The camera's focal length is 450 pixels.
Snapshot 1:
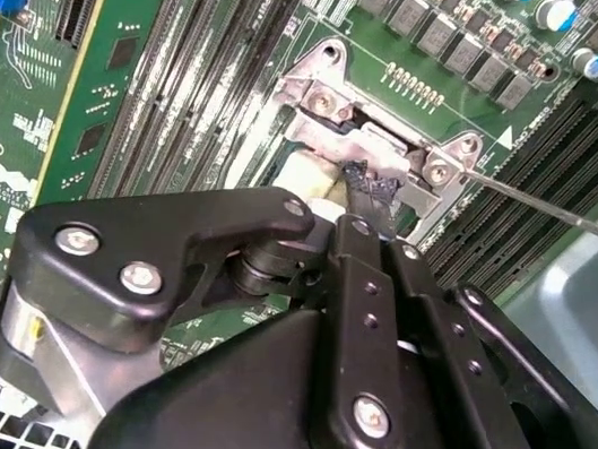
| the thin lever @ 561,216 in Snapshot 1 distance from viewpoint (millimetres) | 109 |
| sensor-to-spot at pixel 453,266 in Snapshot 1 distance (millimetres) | 176 |
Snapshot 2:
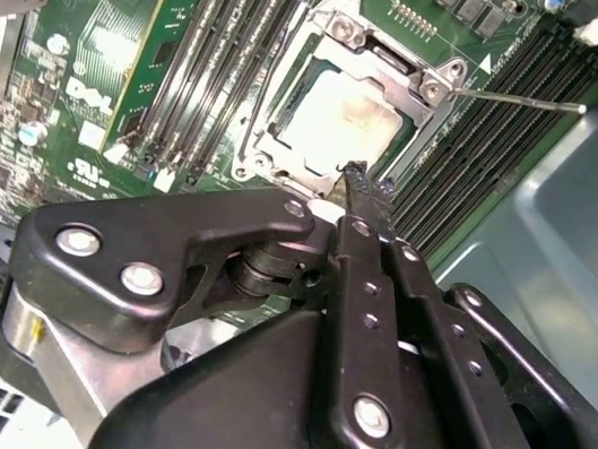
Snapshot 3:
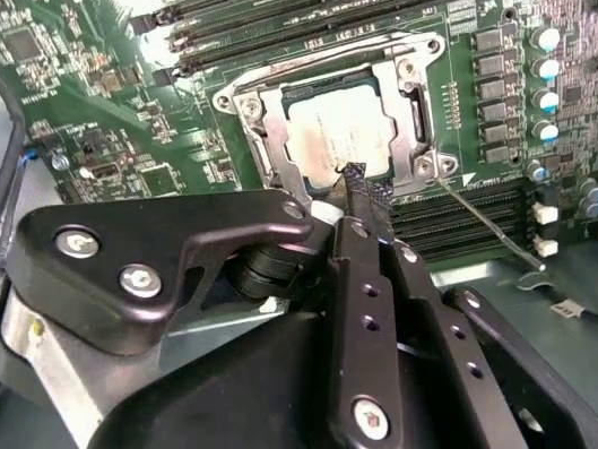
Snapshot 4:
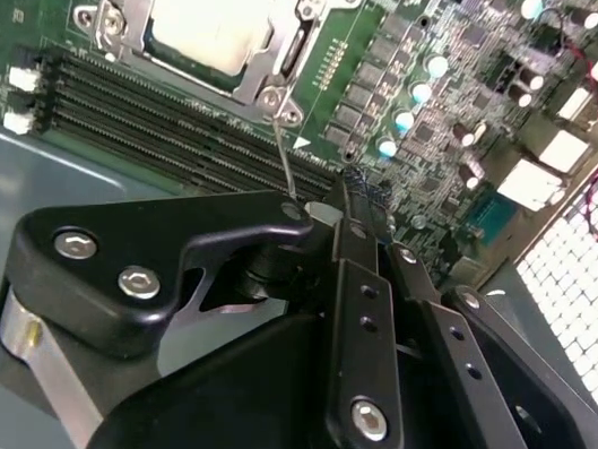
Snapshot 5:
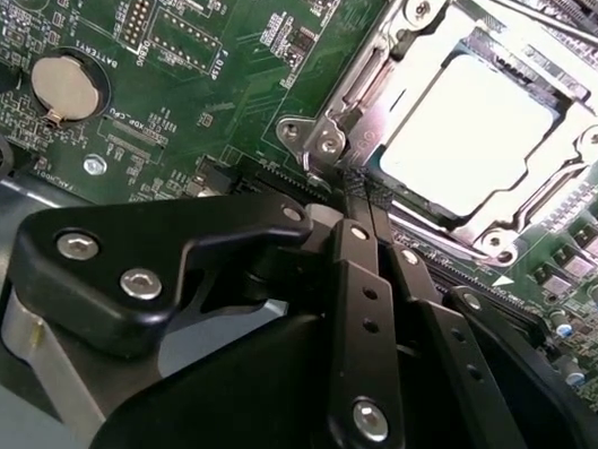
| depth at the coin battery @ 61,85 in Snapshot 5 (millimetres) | 139 |
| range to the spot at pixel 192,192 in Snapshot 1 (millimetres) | 98 |
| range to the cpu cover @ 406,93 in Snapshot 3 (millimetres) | 195 |
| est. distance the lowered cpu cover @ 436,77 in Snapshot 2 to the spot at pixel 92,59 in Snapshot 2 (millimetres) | 148 |
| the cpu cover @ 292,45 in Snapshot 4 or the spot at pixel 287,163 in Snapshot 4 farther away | spot at pixel 287,163 in Snapshot 4 |
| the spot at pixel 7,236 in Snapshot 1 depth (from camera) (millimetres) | 180 |
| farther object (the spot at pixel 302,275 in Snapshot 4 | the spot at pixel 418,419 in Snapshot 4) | spot at pixel 302,275 in Snapshot 4 |
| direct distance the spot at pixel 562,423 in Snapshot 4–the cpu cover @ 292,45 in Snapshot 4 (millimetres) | 160 |
